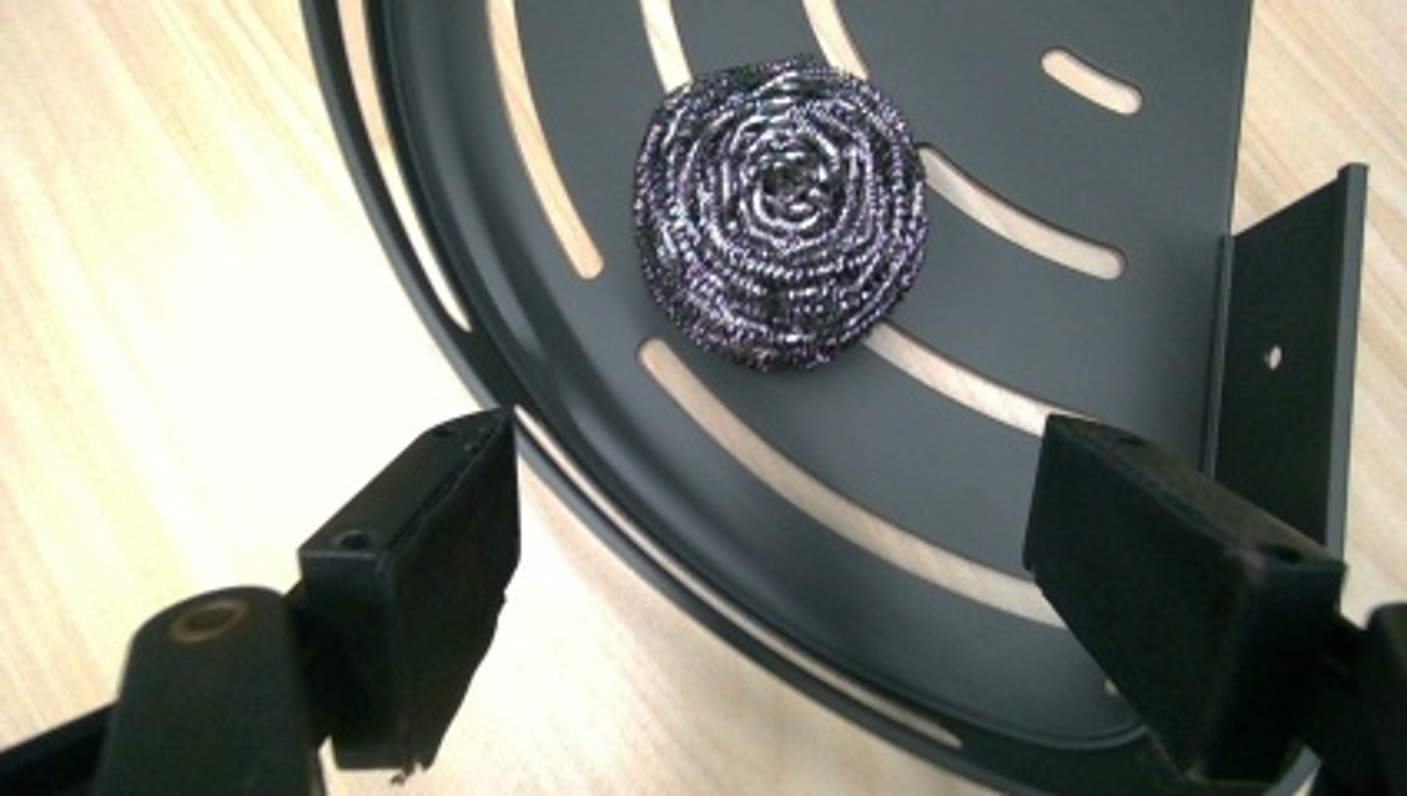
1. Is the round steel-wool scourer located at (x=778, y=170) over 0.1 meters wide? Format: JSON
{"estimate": false}
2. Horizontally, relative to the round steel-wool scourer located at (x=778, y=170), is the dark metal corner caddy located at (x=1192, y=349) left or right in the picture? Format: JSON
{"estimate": "right"}
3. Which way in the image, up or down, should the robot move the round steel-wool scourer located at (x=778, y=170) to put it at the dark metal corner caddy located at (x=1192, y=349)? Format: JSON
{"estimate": "down"}
